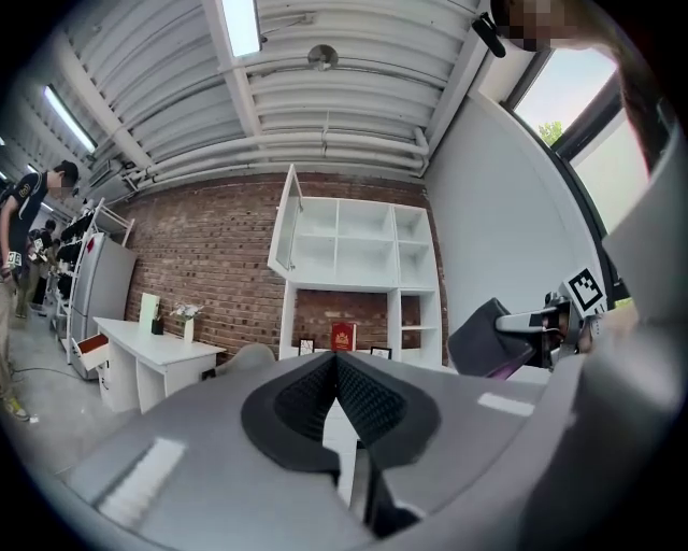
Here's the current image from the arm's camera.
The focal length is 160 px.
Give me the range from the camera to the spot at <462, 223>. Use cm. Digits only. 115.7
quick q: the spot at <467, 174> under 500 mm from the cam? nope
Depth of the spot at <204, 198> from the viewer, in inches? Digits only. 57.0
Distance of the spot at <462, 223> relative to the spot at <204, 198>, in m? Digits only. 2.660
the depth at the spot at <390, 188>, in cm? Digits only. 165.5
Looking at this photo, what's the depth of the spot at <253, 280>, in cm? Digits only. 124.9
